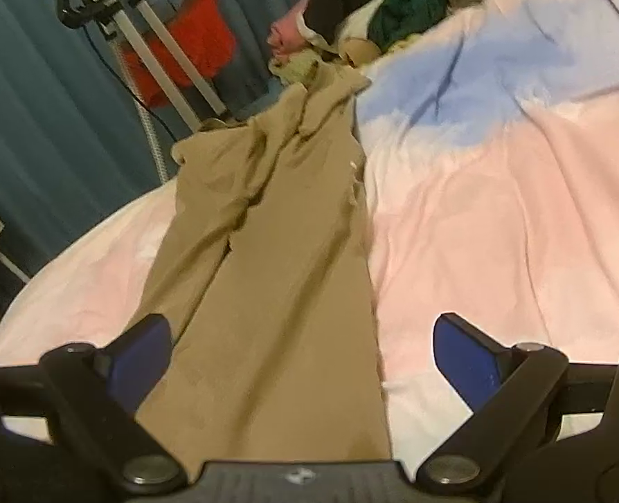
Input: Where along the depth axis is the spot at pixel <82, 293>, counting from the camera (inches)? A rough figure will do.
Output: 24 in
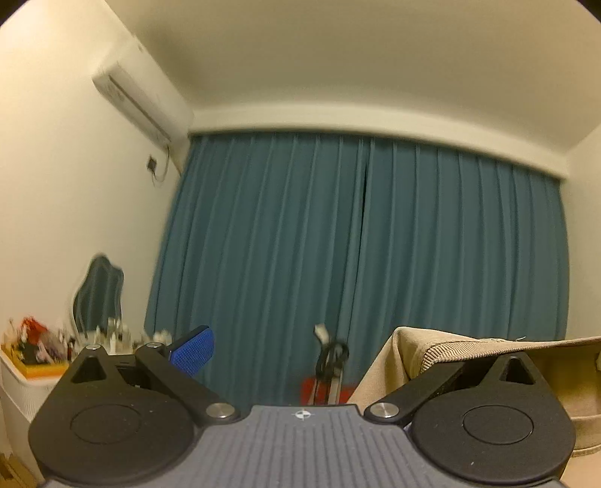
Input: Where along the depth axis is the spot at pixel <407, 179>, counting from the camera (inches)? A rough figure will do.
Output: 68 in
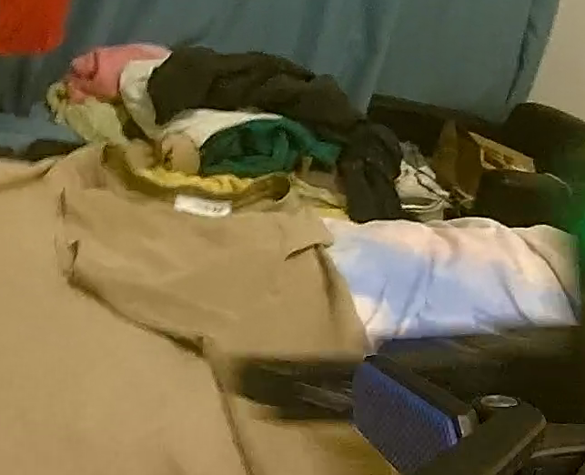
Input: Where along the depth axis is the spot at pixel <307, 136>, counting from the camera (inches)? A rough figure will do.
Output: 55 in
